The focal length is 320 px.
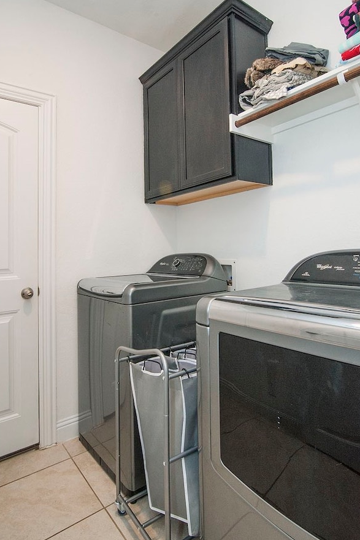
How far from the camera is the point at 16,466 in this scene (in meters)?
1.73

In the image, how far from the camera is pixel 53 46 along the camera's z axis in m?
1.92

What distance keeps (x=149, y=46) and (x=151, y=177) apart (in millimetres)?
989

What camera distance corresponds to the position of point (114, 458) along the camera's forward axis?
62.4 inches

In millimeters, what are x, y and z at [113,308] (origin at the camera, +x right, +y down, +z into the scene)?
(-327, 189, 1564)

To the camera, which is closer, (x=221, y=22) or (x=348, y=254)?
(x=348, y=254)

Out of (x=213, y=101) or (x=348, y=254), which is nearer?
(x=348, y=254)

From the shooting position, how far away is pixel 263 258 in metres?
1.79

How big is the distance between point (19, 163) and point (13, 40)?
26.8 inches

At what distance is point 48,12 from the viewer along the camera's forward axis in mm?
1899

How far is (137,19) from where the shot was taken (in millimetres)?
2042

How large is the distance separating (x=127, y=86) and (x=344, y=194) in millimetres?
1656

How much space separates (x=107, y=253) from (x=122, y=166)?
2.02ft

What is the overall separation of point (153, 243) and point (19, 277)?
3.04ft

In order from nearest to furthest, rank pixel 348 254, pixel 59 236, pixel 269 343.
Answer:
pixel 269 343 → pixel 348 254 → pixel 59 236

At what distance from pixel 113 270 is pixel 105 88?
3.99 ft

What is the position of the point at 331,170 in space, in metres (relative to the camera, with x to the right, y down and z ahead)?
(0.70, -0.46, 1.48)

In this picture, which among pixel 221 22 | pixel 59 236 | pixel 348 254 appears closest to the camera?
pixel 348 254

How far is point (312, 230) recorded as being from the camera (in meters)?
1.56

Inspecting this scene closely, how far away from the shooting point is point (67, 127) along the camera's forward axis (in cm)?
198

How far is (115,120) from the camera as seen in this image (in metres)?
2.18

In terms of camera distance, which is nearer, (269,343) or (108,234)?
(269,343)

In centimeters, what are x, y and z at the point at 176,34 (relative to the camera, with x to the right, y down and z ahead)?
(-3, -162, 220)
